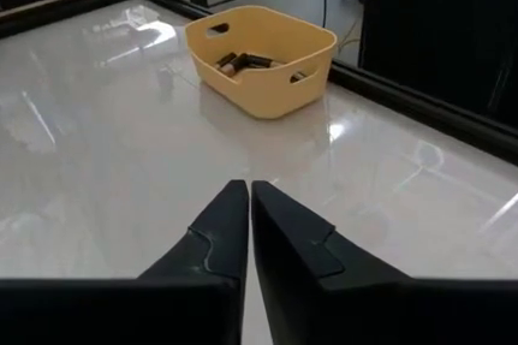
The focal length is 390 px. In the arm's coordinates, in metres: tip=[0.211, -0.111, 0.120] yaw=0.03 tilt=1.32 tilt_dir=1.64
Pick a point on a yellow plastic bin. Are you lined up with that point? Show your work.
Yellow plastic bin: at (267, 33)
Where the gripper would land if lowered vertically: below the image
Error right in the image ~ 0.043 m
Error up in the image ~ 0.366 m
Image right, in the arm's axes = (cos(yaw), sin(yaw)) = (cos(0.03), sin(0.03)) = (1.000, 0.030)
Image up, in the arm's axes = (-sin(yaw), cos(yaw)) = (-0.030, 1.000)
Move = error right * image right + error up * image up = 0.043 * (1.000, 0.030) + 0.366 * (-0.030, 1.000) = (0.032, 0.367) m
Goal = tip + move = (0.211, -0.111) + (0.032, 0.367) = (0.243, 0.256) m
Length of the move = sqrt(0.032**2 + 0.367**2) = 0.368 m
Lined up (within 0.02 m)? 0.368 >= 0.02, so no
